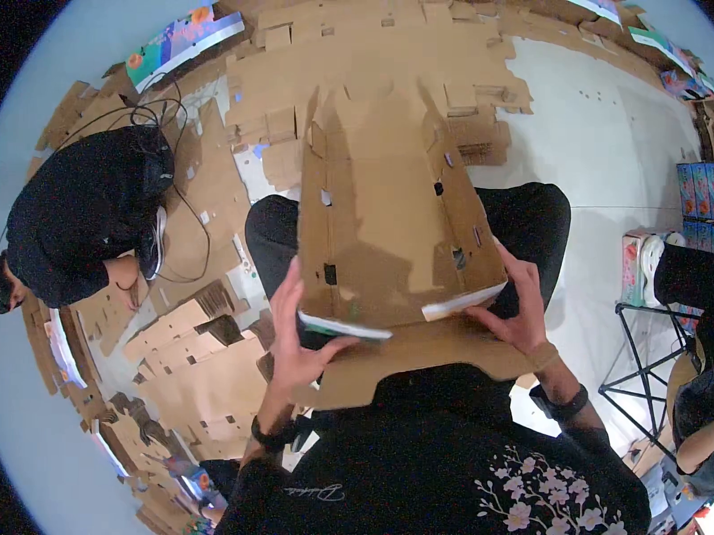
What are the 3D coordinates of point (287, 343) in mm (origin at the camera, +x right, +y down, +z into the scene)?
(-89, 94, 327)

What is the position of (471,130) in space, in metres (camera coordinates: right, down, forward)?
(0.285, -0.358, 0.599)

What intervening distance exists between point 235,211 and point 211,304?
0.284m

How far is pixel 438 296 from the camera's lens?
46.8 cm

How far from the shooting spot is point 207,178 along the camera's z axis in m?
0.753

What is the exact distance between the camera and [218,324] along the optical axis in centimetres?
74.7

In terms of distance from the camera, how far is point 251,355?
2.376ft

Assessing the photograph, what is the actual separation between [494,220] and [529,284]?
0.204 m

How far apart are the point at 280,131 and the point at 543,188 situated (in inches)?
25.91

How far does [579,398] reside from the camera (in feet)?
0.928

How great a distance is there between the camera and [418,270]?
0.495 meters

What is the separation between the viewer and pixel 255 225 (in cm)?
53.2

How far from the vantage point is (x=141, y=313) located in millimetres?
869

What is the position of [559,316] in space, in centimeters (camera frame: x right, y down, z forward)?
(67.2, 15.5, 72.1)

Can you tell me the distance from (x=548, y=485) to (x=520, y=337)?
0.663 feet

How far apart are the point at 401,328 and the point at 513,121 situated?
675 mm

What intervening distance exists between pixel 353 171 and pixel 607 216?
2.658 feet

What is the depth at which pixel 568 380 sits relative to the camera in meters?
0.290
